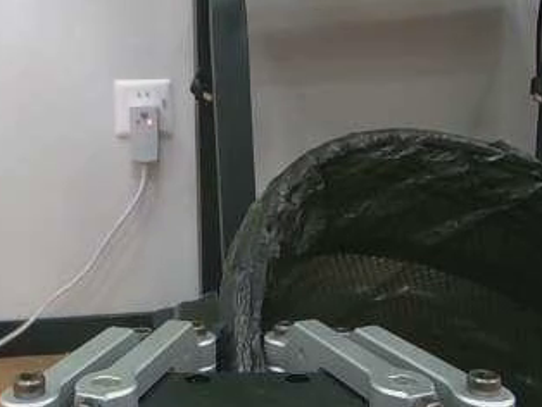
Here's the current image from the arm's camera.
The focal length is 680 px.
Is it the case that pixel 135,45 lies farther from the camera than pixel 390,380?
Yep
